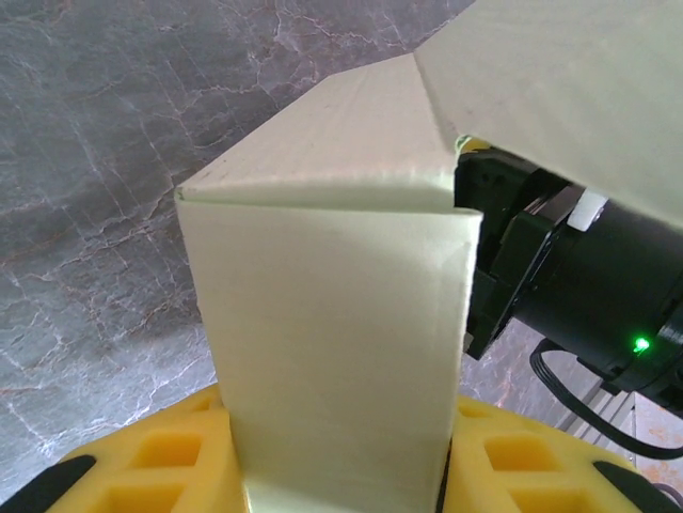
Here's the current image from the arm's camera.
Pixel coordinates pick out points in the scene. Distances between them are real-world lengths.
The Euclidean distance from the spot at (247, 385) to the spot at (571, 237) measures 0.121 m.
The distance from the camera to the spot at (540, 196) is 0.146 m.
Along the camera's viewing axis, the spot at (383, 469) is 0.071 m out.
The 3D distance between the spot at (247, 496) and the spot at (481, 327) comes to 0.094 m.
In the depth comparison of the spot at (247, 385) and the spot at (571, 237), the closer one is the spot at (247, 385).
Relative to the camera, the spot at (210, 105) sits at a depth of 0.168 m.
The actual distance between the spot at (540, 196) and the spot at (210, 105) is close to 0.130 m.
